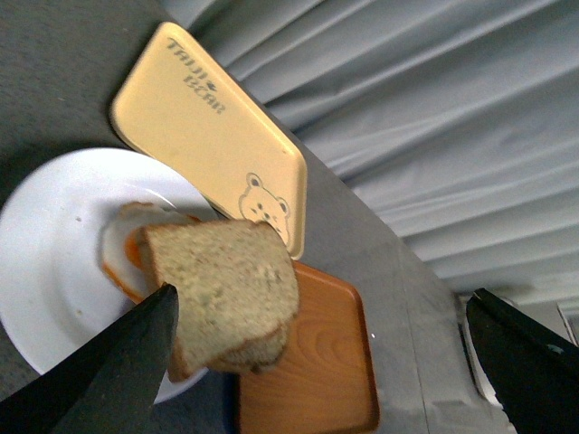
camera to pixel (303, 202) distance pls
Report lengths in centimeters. 57.8 centimeters
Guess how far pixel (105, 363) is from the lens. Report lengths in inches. 2.7 inches
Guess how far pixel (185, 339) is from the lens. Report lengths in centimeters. 25.7 centimeters
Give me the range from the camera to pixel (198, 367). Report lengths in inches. 10.2 inches
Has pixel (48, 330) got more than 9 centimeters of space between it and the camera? Yep
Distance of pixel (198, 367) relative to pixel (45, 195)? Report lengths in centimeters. 15.7 centimeters
